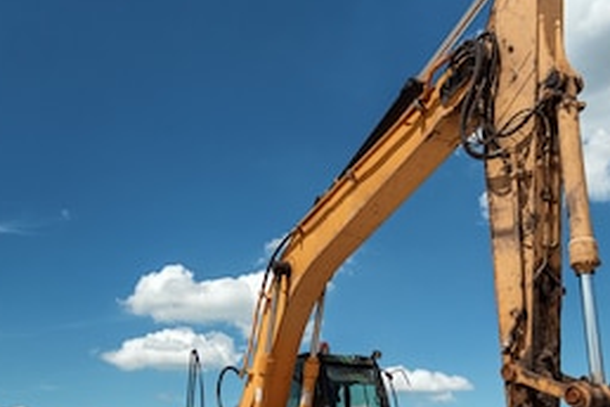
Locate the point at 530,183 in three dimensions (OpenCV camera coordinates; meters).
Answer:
(1.75, -0.14, 5.77)

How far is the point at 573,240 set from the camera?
516 centimetres

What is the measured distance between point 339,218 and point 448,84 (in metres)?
2.28

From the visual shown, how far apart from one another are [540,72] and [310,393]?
5447 millimetres

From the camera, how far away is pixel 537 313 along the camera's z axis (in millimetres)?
5394

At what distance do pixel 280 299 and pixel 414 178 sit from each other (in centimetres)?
280

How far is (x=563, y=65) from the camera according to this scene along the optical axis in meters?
6.00

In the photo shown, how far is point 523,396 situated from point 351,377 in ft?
16.1

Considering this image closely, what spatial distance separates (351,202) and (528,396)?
3.89m

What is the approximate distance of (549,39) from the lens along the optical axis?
616cm

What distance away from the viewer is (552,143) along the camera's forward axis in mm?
5786

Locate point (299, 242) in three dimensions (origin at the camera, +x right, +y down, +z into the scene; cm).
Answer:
(-8, 54, 977)

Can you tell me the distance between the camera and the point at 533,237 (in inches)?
222

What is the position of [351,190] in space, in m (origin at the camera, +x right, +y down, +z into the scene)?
(0.54, -0.13, 8.73)

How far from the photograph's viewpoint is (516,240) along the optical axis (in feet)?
19.0

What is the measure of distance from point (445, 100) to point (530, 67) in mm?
1239

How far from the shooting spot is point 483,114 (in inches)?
264

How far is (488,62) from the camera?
6729 millimetres
